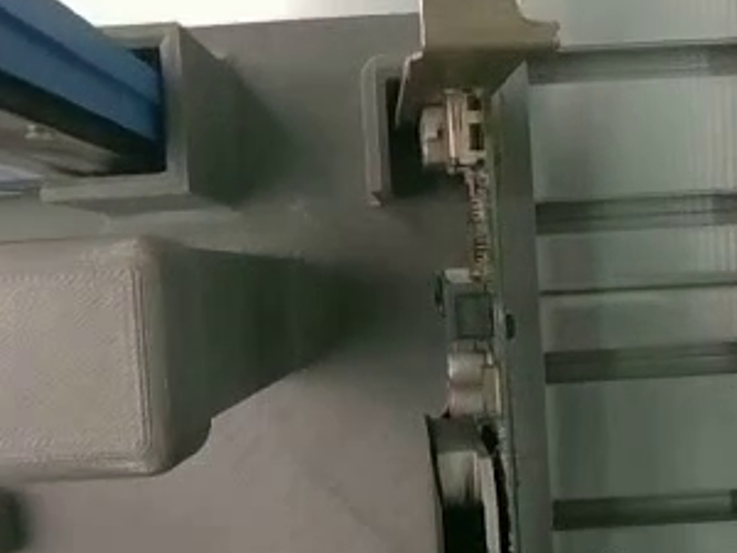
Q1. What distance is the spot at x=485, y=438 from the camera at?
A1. About 7.0 in.

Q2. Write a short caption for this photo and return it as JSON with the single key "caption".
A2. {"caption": "Edge-on view of an electronic board beside grey plastic parts"}

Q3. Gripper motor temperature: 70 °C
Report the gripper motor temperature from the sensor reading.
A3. The gripper motor temperature is 70 °C.

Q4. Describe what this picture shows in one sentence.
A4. A close-up shows an electronic board seen edge-on with a metal bracket at its top, grey plastic parts and a blue piece in a slot to the left, and a pale panel with darker horizontal bars to the right.

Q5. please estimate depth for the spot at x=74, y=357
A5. About 4.5 in.

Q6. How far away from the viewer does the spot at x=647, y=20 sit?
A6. About 9.9 in.

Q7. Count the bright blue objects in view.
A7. Just one

